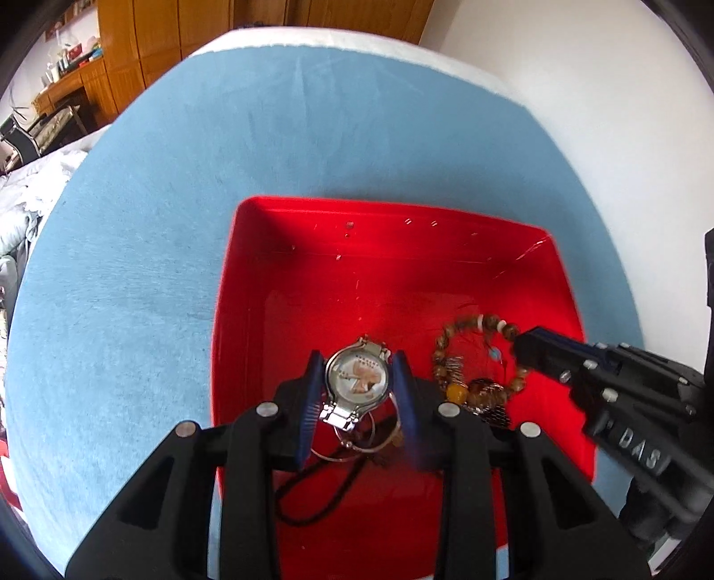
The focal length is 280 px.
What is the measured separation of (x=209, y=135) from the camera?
254 millimetres

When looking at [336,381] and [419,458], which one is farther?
[336,381]

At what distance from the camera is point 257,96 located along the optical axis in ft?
1.00

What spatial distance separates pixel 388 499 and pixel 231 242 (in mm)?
190

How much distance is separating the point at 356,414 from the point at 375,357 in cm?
2.6

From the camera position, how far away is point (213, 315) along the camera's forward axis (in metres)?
0.17

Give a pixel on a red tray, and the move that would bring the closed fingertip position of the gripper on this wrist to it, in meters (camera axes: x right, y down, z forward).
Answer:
(357, 214), offset (0.000, -0.085, 0.040)

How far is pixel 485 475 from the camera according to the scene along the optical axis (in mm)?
50

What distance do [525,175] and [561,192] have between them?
3.67 inches

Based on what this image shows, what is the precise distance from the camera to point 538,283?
0.682 ft

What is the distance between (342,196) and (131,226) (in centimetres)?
20.9

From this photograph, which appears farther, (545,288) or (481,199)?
(481,199)

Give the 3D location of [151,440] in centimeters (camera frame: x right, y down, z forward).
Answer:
(-14.1, 10.0, 12.7)

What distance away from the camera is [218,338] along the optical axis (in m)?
0.12

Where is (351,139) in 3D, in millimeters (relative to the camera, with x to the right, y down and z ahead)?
(-8, -180, 287)

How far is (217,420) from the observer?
4.09 inches

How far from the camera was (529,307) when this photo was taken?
0.22 meters

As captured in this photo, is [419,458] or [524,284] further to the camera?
[524,284]
